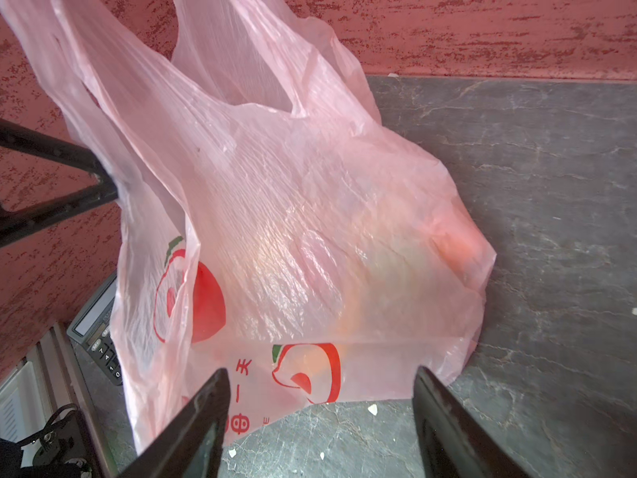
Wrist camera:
### Please tell me the depth of the surface at x=612, y=287 as seen from the camera. Report lengths in meters. A rough figure will do.
0.25 m.

### Please tell me the depth of the surface at x=626, y=277 as seen from the camera. Report lengths in meters. A rough figure will do.
0.25 m.

### Please tell me the depth of the surface at x=561, y=185 as seen from the camera. Report lengths in meters. A rough figure will do.
0.30 m.

### Please tell me the depth of the surface at x=382, y=35 as seen from the camera. Report lengths in meters. A rough figure will do.
0.49 m.

### Please tell me the depth of the surface at x=255, y=151 as seen from the camera. Report lengths in meters. A rough figure will do.
0.16 m.

### Please tell me the depth of the surface at x=219, y=401 as seen from the camera. Report lengths in meters. A rough figure will do.
0.09 m.

### Camera-to-surface at x=507, y=314 range in meters? A rough figure will do.
0.26 m.

### How far is the surface at x=219, y=401 to the surface at x=626, y=277 in meters? A rough figure will do.
0.35 m.

